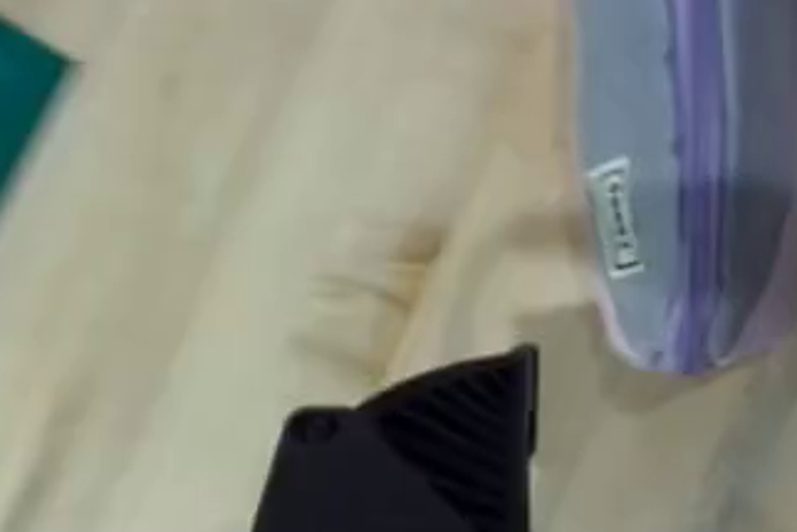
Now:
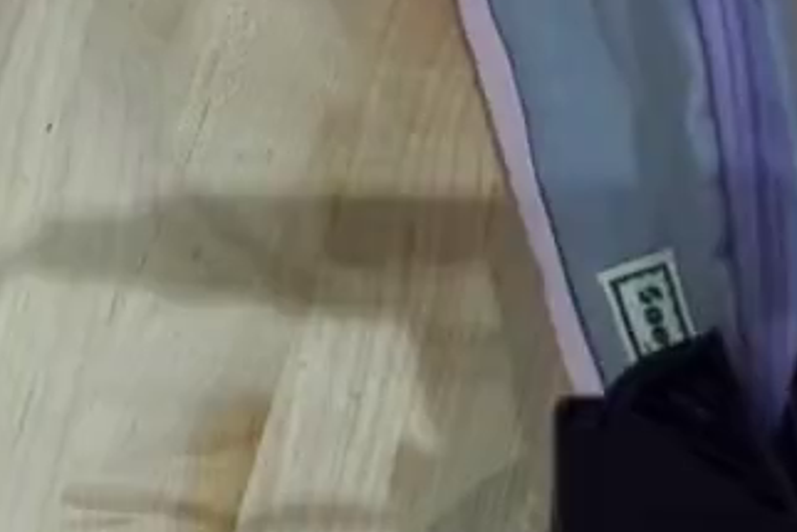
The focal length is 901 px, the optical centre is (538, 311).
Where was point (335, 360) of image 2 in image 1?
[491, 214]
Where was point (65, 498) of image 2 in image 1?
[320, 277]
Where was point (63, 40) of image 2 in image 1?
out of view
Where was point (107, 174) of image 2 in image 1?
[371, 76]
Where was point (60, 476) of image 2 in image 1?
[320, 261]
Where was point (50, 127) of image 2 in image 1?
[343, 43]
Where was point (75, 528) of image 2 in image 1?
[324, 295]
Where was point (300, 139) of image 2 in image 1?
[490, 62]
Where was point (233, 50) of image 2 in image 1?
out of view
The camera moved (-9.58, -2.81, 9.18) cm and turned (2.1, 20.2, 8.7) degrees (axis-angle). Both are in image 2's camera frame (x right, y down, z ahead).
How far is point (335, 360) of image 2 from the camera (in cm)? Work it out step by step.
Same point in image 1: (491, 214)
Lens distortion: small
Corrected for the turn = (491, 214) rotated by (-2.1, -20.2, -8.7) degrees = (141, 275)
Parallax in x = 141 - 335 = -194 px
Pixels from centre = 141 - 538 = -397 px
Depth = (focal length * move right - pixels from centre * move ahead) / parallax = (901 * (-9.58) - (-397) * 9.18) / (-194) = (-8631.58 - (-3644.46)) / (-194) = -4987.12 / (-194) = 25.7 cm
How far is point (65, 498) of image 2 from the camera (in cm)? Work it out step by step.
Same point in image 1: (320, 277)
Lens distortion: small
Corrected for the turn = (320, 277) rotated by (-2.1, -20.2, -8.7) degrees = (-64, 373)
Parallax in x = -64 - 65 = -129 px
Pixels from centre = -64 - 538 = -602 px
Depth = (focal length * move right - pixels from centre * move ahead) / parallax = (901 * (-9.58) - (-602) * 9.18) / (-129) = (-8631.58 - (-5526.36)) / (-129) = -3105.22 / (-129) = 24.1 cm
